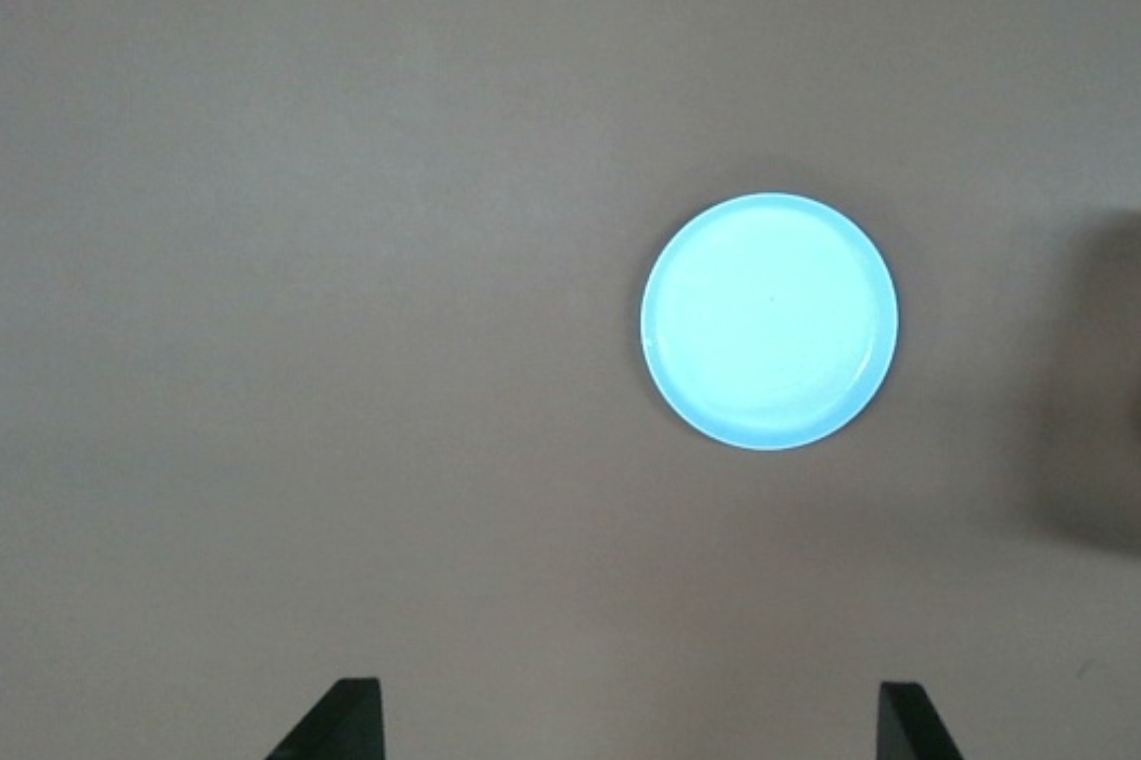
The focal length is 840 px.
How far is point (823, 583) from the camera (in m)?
0.659
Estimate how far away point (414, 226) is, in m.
0.620
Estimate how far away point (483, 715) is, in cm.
68.3
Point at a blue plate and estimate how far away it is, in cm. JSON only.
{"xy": [769, 304], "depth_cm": 61.9}
